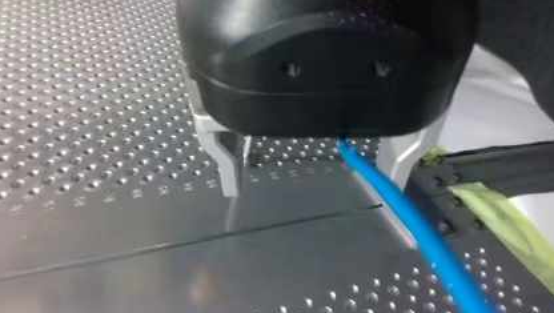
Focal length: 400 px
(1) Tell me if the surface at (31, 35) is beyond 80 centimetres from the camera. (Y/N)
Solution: N
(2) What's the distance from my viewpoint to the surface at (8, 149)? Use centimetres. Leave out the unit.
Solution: 32.4
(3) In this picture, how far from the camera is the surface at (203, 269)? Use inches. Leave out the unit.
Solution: 11.0
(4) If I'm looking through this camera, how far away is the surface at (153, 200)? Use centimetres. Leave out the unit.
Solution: 31.7
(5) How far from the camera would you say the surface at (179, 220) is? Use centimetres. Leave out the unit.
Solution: 30.7
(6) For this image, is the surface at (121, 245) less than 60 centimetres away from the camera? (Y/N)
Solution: Y
